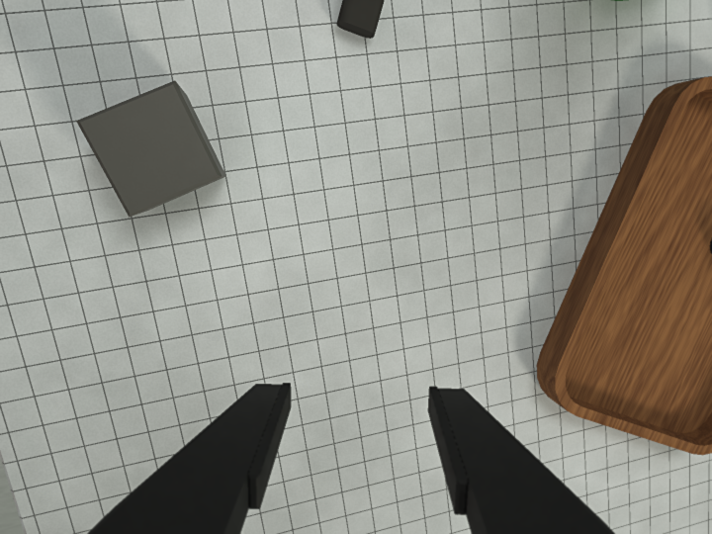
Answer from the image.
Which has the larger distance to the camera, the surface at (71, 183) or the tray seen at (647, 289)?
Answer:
tray seen at (647, 289)
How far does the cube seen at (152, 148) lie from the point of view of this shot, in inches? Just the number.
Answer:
7.1
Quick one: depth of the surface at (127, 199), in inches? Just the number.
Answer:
7.1
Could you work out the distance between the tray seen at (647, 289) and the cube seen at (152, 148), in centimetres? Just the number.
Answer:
25.8
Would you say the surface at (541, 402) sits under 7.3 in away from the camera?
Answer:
no
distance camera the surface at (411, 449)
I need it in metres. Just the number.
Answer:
0.266
